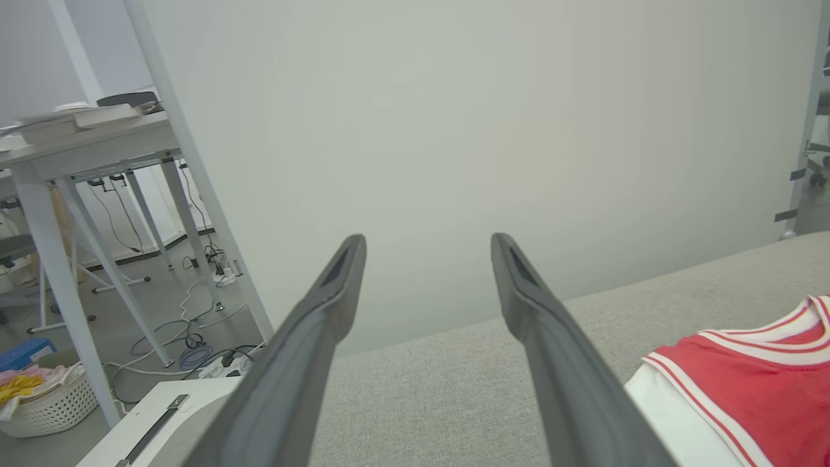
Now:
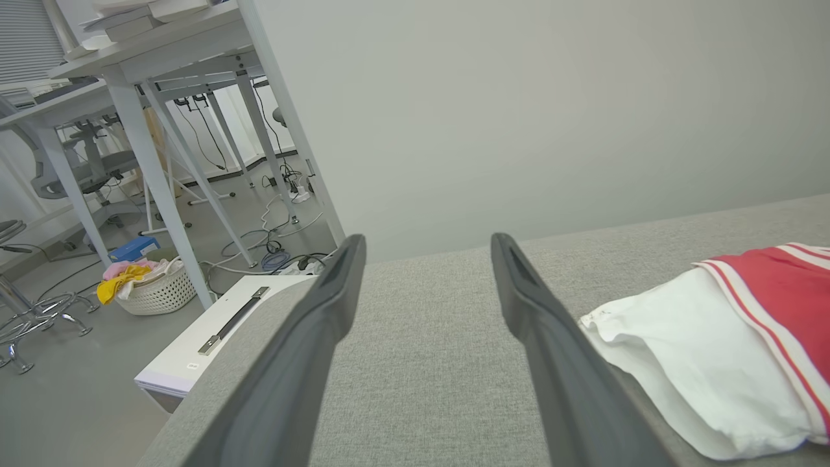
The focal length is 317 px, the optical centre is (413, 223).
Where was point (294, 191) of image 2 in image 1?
[220, 273]
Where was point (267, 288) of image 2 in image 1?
[186, 396]
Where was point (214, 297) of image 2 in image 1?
[120, 407]
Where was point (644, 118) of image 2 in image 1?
[531, 214]
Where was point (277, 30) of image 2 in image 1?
[208, 145]
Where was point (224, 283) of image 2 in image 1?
[134, 388]
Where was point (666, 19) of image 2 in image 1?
[536, 142]
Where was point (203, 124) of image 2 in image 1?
[118, 203]
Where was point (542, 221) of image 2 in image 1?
[463, 302]
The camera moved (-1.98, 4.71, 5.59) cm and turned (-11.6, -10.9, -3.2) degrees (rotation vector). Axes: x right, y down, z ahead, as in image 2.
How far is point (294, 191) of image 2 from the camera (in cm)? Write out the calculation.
Match in image 1: (220, 273)
Lens distortion: small
With the camera's turn undone = (220, 273) rotated by (11.6, 10.9, 3.2) degrees = (296, 198)
Disparity in y = 198 - 191 = 7 px, too small to triangulate
Depth by eye ≈ 201.0 cm
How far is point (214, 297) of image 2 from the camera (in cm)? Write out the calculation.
Match in image 1: (120, 407)
Lens distortion: too large to triangulate
Depth by eye ≈ 114.8 cm
